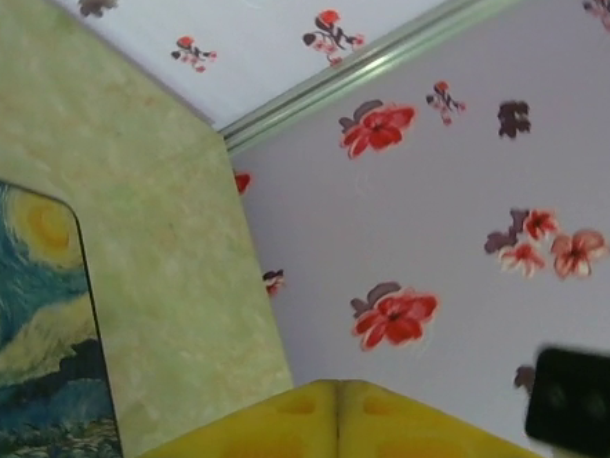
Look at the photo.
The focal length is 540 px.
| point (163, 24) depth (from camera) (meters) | 0.654 |
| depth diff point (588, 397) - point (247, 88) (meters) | -0.597 |
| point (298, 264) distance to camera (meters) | 0.794 |
